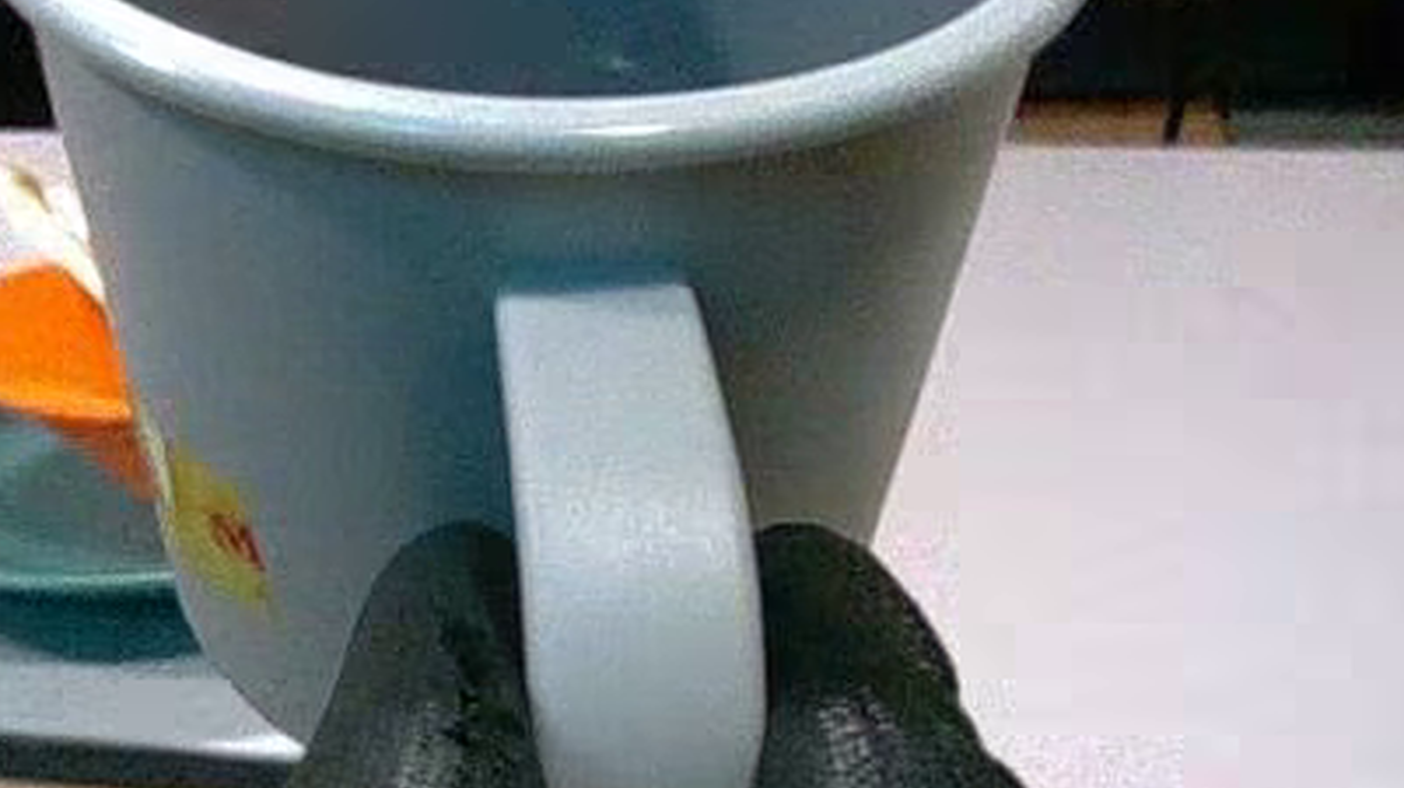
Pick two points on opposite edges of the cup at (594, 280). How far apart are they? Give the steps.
Actual size ≈ 7.1 cm
Opposite edges: (47, 63), (912, 407)
Size in the image = sqrt((912 - 47)^2 + (407 - 63)^2) = 931 px
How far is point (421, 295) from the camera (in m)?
0.09
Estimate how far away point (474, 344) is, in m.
0.09
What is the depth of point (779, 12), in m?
0.14
